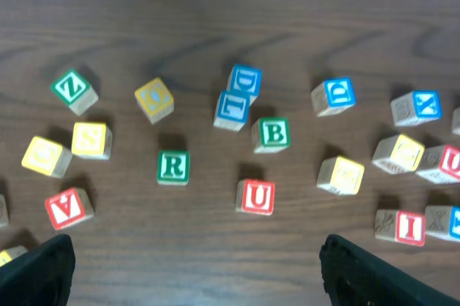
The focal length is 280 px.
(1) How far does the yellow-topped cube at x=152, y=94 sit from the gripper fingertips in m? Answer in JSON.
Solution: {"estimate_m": 0.205}
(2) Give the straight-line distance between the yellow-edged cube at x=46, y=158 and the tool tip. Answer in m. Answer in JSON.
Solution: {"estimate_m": 0.213}
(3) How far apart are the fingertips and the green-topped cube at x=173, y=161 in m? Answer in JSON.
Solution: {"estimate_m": 0.172}
